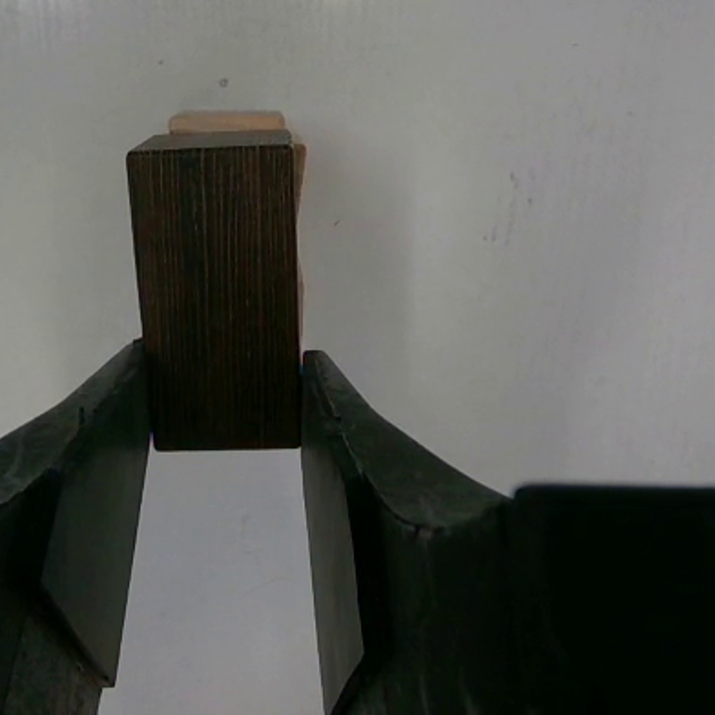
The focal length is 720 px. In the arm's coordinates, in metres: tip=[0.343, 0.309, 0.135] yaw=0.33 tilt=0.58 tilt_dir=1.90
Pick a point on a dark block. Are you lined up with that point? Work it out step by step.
Dark block: at (217, 269)
Where the gripper would land: (225, 362)
Gap right in the picture ≈ 0.000 m
Gap up in the picture ≈ 0.023 m
Picture right, in the arm's axes = (cos(yaw), sin(yaw)) = (cos(0.33), sin(0.33)) = (0.946, 0.324)
Picture up, in the arm's axes = (-sin(yaw), cos(yaw)) = (-0.324, 0.946)
Move = gap right × picture right + gap up × picture up = 0.000 × (0.946, 0.324) + 0.023 × (-0.324, 0.946) = (-0.007, 0.022) m
New position = tip + move = (0.343, 0.309) + (-0.007, 0.022) = (0.336, 0.331) m
Distance to move = √((-0.007)² + 0.022²) = 0.023 m
Lined up (within 0.02 m)? 0.023 ≥ 0.02, so no
